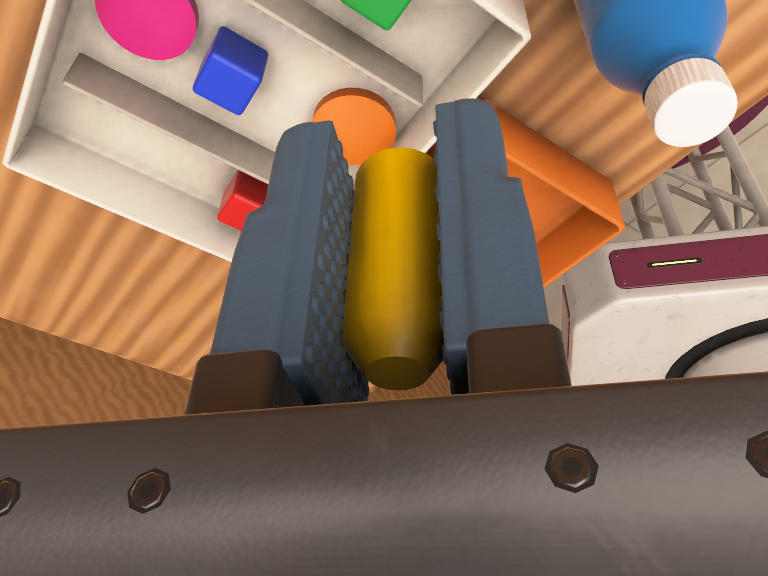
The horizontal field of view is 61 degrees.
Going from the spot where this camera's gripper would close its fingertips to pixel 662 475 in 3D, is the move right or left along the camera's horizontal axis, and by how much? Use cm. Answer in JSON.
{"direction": "right", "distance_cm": 2.2}

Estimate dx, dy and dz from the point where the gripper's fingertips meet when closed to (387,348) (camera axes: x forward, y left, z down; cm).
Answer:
(-3.2, 0.3, 2.9)

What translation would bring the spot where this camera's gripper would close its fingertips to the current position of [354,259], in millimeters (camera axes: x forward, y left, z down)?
(-20, 8, 15)

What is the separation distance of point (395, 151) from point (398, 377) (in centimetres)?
4.4

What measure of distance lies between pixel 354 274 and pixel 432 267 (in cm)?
1.3

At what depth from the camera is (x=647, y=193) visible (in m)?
1.435

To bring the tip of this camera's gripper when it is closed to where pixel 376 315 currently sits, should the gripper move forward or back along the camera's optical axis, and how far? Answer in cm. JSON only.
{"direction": "back", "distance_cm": 3.1}

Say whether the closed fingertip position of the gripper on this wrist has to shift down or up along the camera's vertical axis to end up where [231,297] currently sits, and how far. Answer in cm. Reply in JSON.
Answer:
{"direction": "down", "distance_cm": 2.1}

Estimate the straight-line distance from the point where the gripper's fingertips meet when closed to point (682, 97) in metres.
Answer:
0.160

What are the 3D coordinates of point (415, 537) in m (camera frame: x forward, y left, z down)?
(0.060, -0.003, 0.023)

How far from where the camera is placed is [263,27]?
1.169 feet

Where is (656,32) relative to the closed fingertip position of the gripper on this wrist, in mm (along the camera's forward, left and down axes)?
(128, -105, -82)

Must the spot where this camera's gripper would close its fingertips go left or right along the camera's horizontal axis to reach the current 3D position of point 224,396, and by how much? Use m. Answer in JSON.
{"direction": "left", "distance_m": 0.023}

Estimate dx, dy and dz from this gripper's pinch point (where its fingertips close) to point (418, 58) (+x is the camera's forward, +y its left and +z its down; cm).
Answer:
(23.8, -1.6, -11.0)

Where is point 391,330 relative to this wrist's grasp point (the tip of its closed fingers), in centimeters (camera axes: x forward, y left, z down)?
(-3.2, 0.2, 2.6)

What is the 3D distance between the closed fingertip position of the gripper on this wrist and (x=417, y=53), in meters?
0.262

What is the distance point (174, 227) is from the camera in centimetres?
43.0

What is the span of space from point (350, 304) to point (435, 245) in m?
0.018

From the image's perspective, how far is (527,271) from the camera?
0.085m

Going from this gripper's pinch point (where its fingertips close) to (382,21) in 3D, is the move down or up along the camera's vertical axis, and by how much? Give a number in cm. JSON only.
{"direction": "up", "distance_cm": 11.2}
